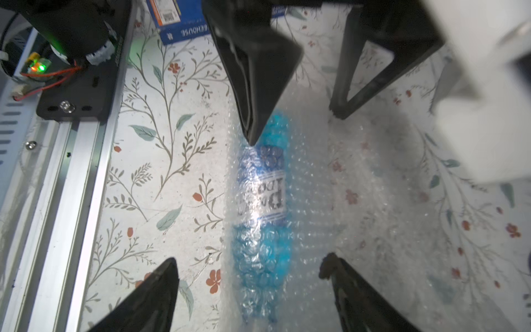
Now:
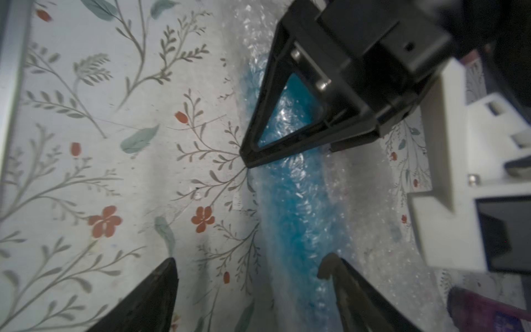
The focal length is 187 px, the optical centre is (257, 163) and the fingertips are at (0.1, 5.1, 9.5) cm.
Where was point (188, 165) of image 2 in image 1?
[202, 235]
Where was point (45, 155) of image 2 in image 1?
[114, 238]
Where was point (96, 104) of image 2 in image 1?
[142, 198]
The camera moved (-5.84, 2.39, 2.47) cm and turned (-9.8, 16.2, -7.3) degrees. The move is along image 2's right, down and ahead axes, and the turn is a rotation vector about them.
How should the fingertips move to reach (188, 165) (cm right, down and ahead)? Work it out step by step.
Match in image 1: (202, 235)
Lens distortion: small
With the camera's turn undone = (202, 235) rotated by (9.8, -16.2, 7.3) degrees = (134, 196)
Disparity in x = 134 − 188 = -54 px
Pixels from centre = 134 − 257 = -123 px
Depth = (focal length × move right − pixels from centre × move ahead) / disparity = (187 × (-5.84) − (-123) × 2.47) / (-54) = (-1092.08 − (-303.81)) / (-54) = -788.27 / (-54) = 14.6 cm
Right of the camera = (x − centre x) × depth / focal length = (188 − 257) × 14.6 / 187 = -5.4 cm
Down from the camera = (y − centre y) × depth / focal length = (165 − 163) × 14.6 / 187 = 0.2 cm
Offset = (right, down, depth) − fingertips = (-5.4, 0.2, 14.6) − (0.1, 5.1, 9.5) = (-5.5, -4.9, 5.1) cm
Would the fingertips close on that exact spot? no
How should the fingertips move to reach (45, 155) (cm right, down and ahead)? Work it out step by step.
Match in image 1: (114, 238)
Lens distortion: small, but non-square pixels can throw off triangulation
Estimated depth ≈ 11.7 cm
Right of the camera = (x − centre x) × depth / focal length = (45 − 257) × 11.7 / 187 = -13.3 cm
Down from the camera = (y − centre y) × depth / focal length = (155 − 163) × 11.7 / 187 = -0.5 cm
Offset = (right, down, depth) − fingertips = (-13.3, -0.5, 11.7) − (0.1, 5.1, 9.5) = (-13.4, -5.6, 2.2) cm
Would the fingertips close on that exact spot? no
